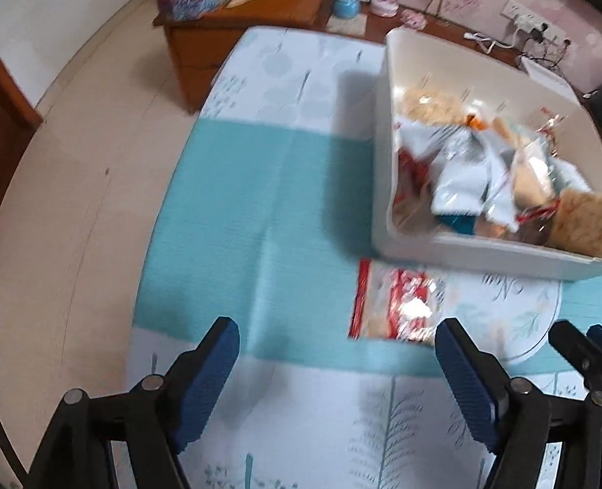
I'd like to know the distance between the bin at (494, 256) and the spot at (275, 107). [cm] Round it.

27 centimetres

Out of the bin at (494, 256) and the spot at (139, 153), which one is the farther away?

The spot at (139, 153)

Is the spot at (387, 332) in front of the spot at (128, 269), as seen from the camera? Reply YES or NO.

YES

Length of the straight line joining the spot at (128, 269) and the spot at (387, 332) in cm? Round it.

96 centimetres

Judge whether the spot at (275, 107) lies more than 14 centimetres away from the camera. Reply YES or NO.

YES

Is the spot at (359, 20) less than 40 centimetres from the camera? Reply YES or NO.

NO

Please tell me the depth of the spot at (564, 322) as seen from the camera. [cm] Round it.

13 centimetres

